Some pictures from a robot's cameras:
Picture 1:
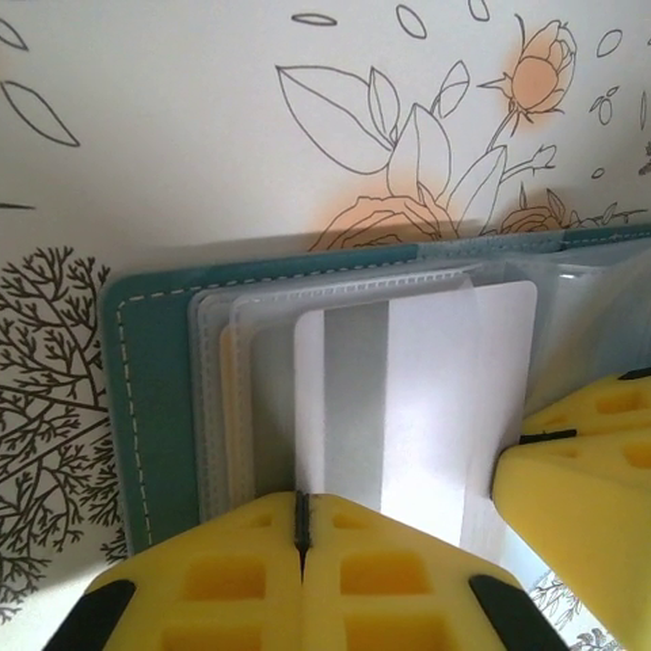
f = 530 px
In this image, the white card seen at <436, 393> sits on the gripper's right.
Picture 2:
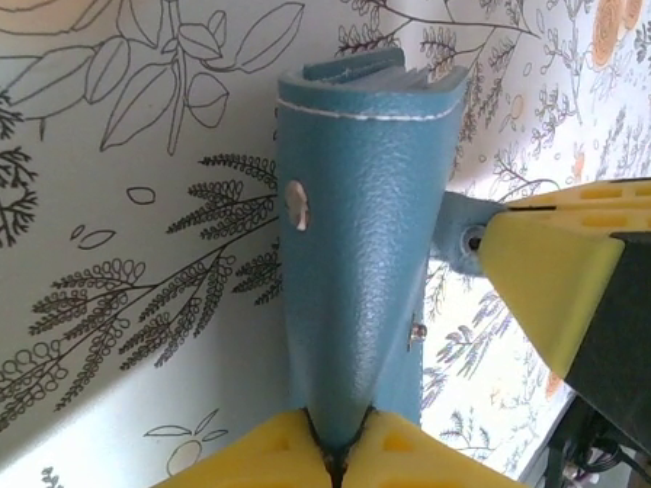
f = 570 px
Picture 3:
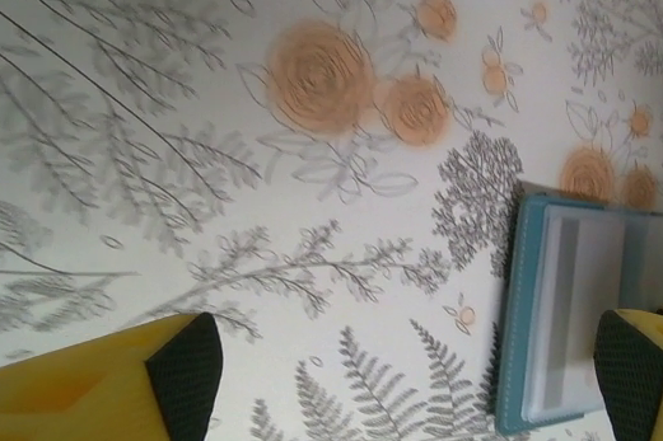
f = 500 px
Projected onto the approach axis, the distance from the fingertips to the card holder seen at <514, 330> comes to 3.5 inches.
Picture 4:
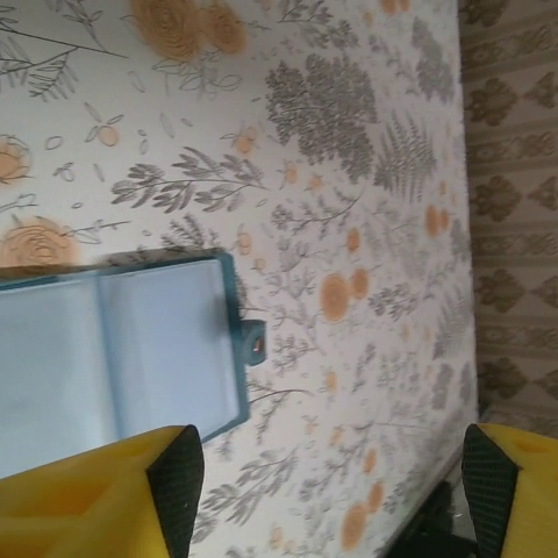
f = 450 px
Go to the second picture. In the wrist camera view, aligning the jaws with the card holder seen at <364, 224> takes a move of 0.1 inches right and 1.7 inches up.
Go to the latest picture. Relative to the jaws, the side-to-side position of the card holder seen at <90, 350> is 4.1 inches left.
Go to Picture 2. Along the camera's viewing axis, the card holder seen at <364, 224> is 2.7 inches out.
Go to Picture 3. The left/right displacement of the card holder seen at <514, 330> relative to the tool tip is 1.9 inches right.
